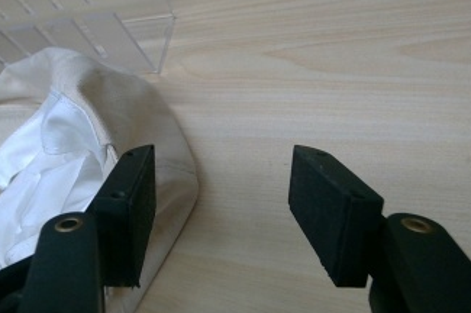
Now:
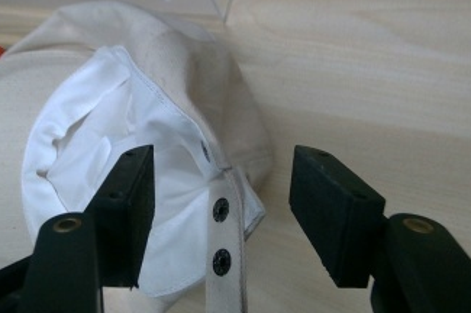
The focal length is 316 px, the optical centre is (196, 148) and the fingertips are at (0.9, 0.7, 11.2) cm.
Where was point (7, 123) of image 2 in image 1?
out of view
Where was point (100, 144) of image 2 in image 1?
[32, 181]
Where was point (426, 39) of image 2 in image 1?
[324, 66]
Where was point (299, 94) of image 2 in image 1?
[224, 123]
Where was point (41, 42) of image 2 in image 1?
out of view
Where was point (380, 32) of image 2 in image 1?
[286, 65]
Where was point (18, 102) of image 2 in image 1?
out of view
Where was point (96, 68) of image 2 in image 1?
[41, 118]
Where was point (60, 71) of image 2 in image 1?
[8, 125]
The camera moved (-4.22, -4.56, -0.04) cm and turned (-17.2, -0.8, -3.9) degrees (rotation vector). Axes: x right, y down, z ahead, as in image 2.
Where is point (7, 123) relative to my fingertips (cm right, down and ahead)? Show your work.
Same point in image 1: out of view, so can't triangulate
Estimated depth ≈ 25.0 cm
Right of the camera = (x - centre x) × depth / focal length = (7 - 196) × 25.0 / 316 = -15.0 cm
Down from the camera = (y - centre y) × depth / focal length = (123 - 148) × 25.0 / 316 = -2.0 cm
From the fingertips = (right, down, depth) - fingertips = (-15.0, -2.0, 25.0) - (0.9, 0.7, 11.2) = (-15.9, -2.7, 13.8) cm
Between the fingers? no
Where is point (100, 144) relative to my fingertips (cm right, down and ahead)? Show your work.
Same point in image 1: (32, 181)
Lens distortion: small
Corrected for the turn = (32, 181) rotated by (17.2, 0.8, 3.9) degrees = (36, 74)
Shift in y = 74 - 144 = -70 px
Pixels from centre = 74 - 148 = -74 px
Depth = (focal length × move down - pixels from centre × move ahead) / shift = (316 × (-4.56) - (-74) × (-0.04)) / (-70) = (-1440.96 - 2.96) / (-70) = -1443.92 / (-70) = 20.6 cm
Right of the camera = (x - centre x) × depth / focal length = (100 - 196) × 20.6 / 316 = -6.3 cm
Down from the camera = (y - centre y) × depth / focal length = (144 - 148) × 20.6 / 316 = -0.3 cm
From the fingertips = (right, down, depth) - fingertips = (-6.3, -0.3, 20.6) - (0.9, 0.7, 11.2) = (-7.2, -1.0, 9.4) cm
Between the fingers? no
